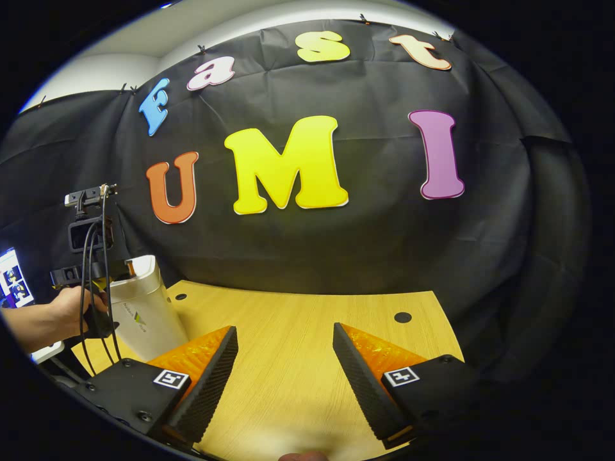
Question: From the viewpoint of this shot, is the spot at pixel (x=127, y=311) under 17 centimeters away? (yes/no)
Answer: No

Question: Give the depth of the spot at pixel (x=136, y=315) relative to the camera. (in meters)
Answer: About 0.31 meters

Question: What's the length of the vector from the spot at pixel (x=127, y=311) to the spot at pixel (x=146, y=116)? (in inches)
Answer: About 39 inches

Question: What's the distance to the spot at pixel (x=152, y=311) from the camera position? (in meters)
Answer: About 0.34 meters

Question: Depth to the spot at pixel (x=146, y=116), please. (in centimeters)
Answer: About 61 centimeters

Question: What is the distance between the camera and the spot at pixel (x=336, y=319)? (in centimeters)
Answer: About 56 centimeters

